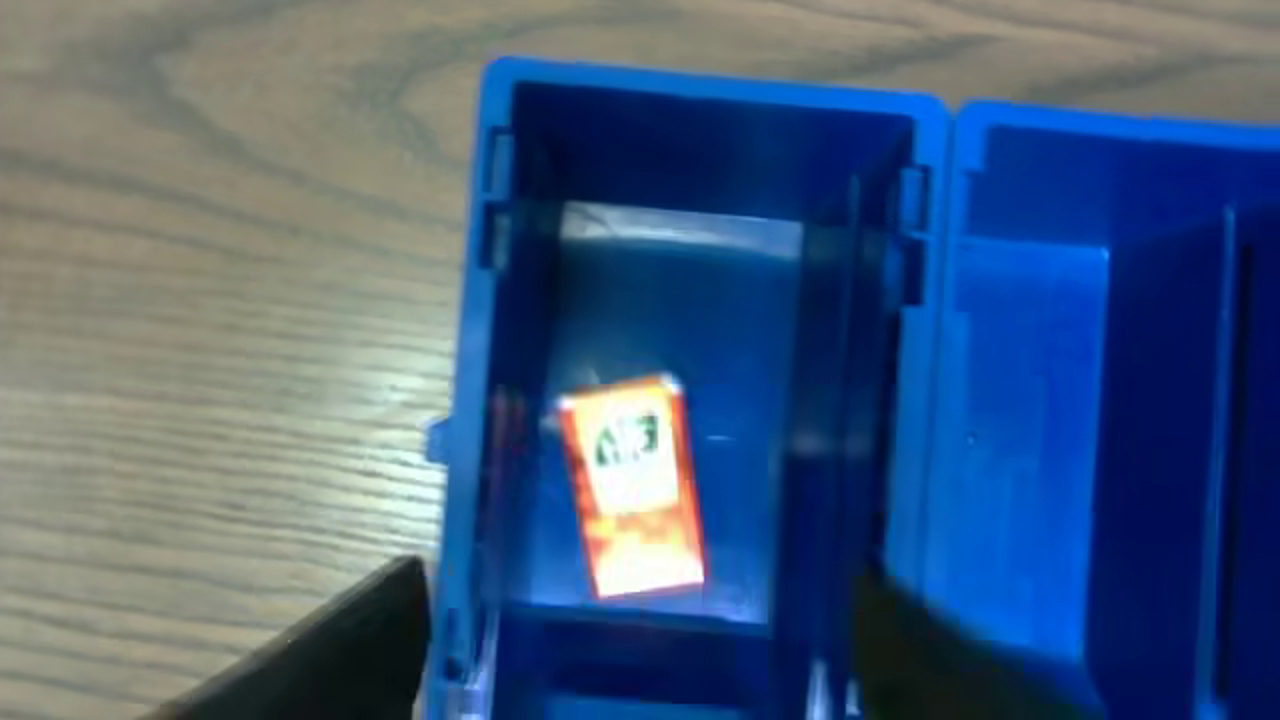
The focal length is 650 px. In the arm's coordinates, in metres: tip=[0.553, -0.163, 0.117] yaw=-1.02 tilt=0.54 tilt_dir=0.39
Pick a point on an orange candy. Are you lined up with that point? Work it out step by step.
Orange candy: at (637, 515)
Where the gripper would land: (617, 511)
Error right in the image ≈ 0.005 m
Error up in the image ≈ -0.001 m
Image right, in the arm's axes = (cos(yaw), sin(yaw)) = (cos(-1.02), sin(-1.02)) = (0.523, -0.852)
Image up, in the arm's axes = (-sin(yaw), cos(yaw)) = (0.852, 0.523)
Move = error right × image right + error up × image up = 0.005 × (0.523, -0.852) + (-0.001) × (0.852, 0.523) = (0.002, -0.005) m
Target = tip + move = (0.553, -0.163) + (0.002, -0.005) = (0.555, -0.168) m
Distance to move = √(0.002² + (-0.005)²) = 0.005 m
Lined up (within 0.02 m)? 0.005 < 0.02, so yes
